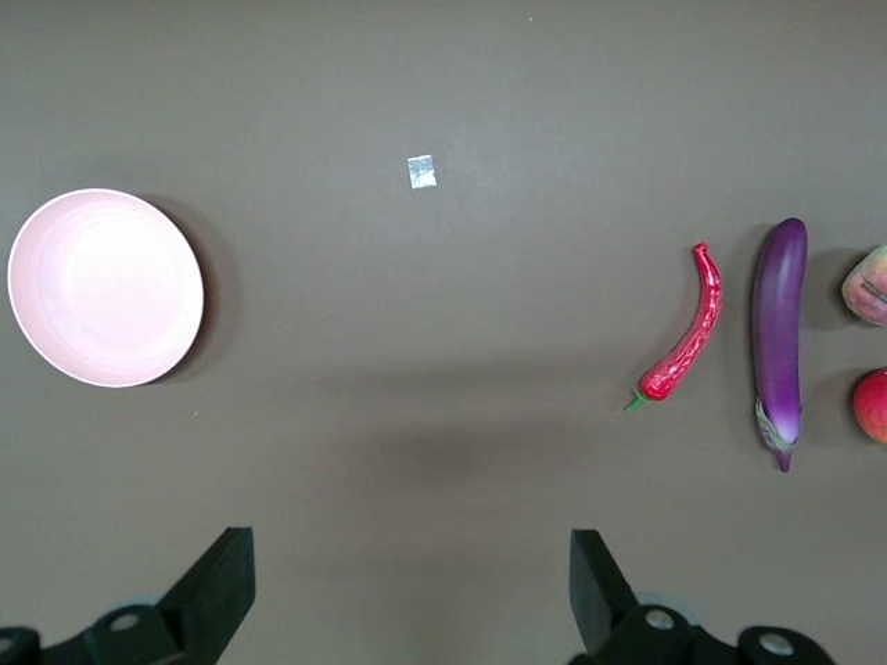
What would you say the width of the pink plate is, in millimeters? Roughly is fine. Reply in plain English.
Answer:
It measures about 198 mm.
How long is the purple eggplant in actual size, in millimeters? Roughly is fine. Reply in plain English.
Answer:
Somewhere around 227 mm.
Checking: how far is the red chili pepper from my camera right now, in millimeters? Roughly is fine. Reply in plain English.
Answer:
It's roughly 526 mm from the lens.
